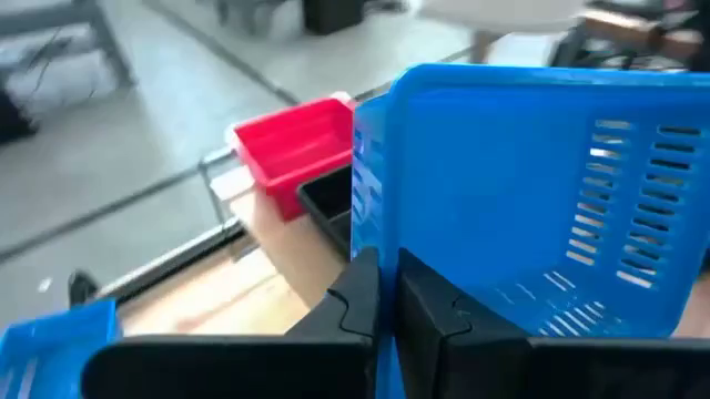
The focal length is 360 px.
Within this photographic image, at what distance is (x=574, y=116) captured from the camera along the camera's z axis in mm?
181

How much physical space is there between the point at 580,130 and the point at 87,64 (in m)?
3.527

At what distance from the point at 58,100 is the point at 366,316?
3.347 metres

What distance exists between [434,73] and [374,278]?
0.158 feet

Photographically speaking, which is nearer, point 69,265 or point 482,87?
point 482,87

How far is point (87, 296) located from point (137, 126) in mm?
2270

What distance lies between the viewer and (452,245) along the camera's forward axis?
18.1cm

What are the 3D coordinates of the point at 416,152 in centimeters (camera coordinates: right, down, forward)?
(2.6, -2.2, 16.1)

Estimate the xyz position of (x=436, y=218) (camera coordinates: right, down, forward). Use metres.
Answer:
(0.038, 0.008, 0.174)

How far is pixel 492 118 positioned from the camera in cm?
16.9

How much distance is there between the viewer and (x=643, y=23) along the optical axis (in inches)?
54.50

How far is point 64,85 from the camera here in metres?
2.590

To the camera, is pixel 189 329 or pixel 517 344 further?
pixel 189 329

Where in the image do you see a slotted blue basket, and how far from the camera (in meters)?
(533, 200), 0.190 meters

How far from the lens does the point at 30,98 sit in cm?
247.1

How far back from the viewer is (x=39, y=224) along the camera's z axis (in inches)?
69.08

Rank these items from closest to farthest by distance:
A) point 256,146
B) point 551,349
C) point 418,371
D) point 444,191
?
point 551,349 → point 418,371 → point 444,191 → point 256,146

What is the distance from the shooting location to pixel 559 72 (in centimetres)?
9.3
